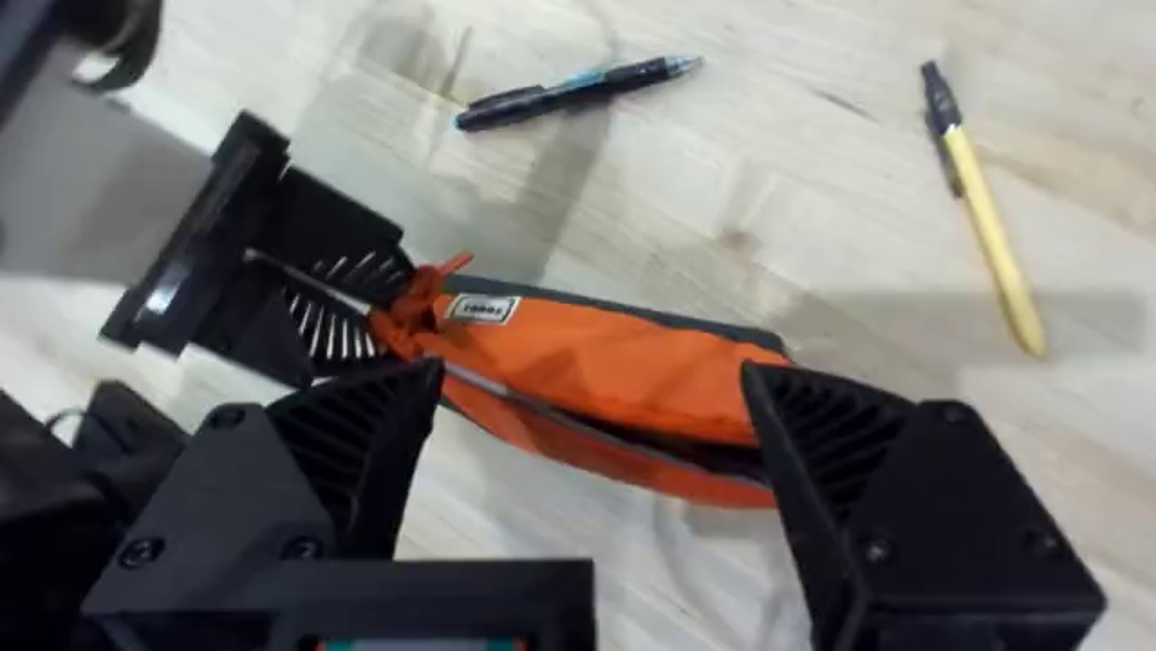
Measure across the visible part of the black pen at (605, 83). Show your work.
True size: about 14.4 cm
Endpoints: (456, 121), (701, 59)
Size in the image = sqrt((701 - 456)^2 + (121 - 59)^2) = 253 px
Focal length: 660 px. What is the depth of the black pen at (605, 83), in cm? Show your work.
Depth = focal length * true size / size in the image = 660 * 14.4 / 253 = 37.6 cm
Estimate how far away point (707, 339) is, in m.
0.305
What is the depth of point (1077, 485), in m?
0.309
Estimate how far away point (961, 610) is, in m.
0.103
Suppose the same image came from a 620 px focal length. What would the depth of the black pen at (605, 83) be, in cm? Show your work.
Depth = focal length * true size / size in the image = 620 * 14.4 / 253 = 35.3 cm
